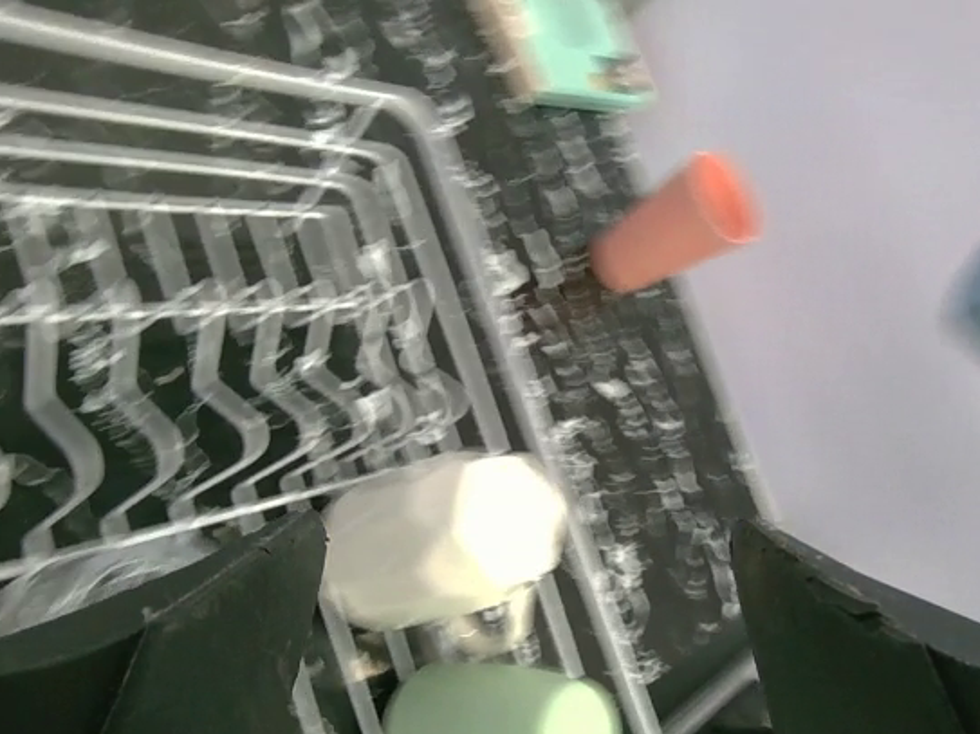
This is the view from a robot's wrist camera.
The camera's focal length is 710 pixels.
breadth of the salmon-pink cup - 7.0 cm
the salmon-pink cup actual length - 15.2 cm
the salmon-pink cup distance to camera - 57.8 cm
